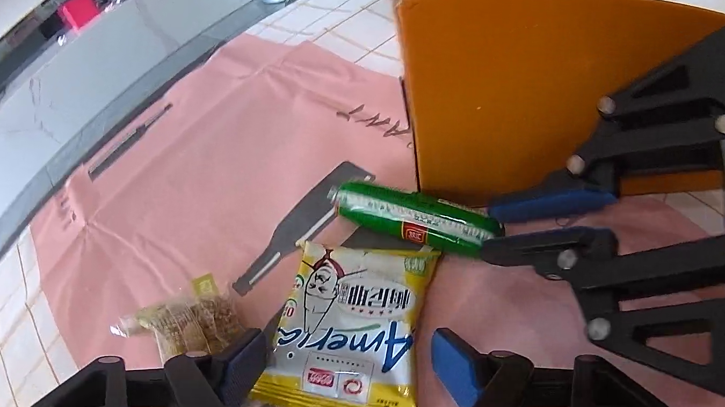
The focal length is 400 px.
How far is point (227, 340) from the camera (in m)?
0.159
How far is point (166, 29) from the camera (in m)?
1.276
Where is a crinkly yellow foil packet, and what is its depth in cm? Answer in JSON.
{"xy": [352, 328], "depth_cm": 15.0}
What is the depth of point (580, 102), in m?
0.141
